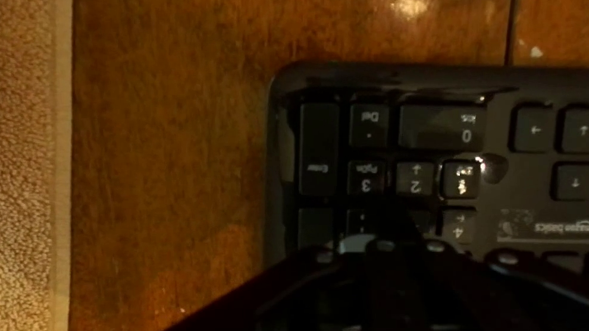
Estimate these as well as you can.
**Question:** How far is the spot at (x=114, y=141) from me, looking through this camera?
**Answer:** About 7.2in.

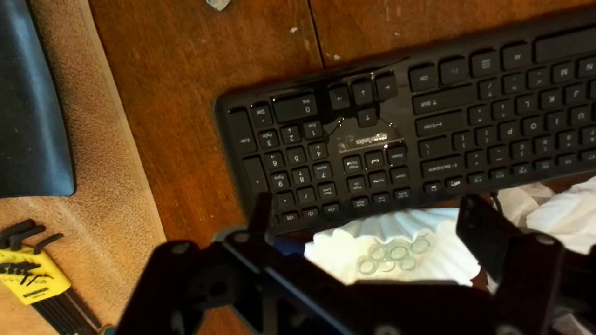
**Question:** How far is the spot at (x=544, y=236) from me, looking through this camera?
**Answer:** About 4.6in.

